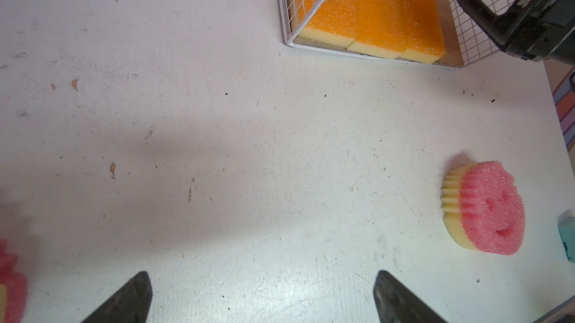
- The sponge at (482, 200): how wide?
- 10.2 centimeters.
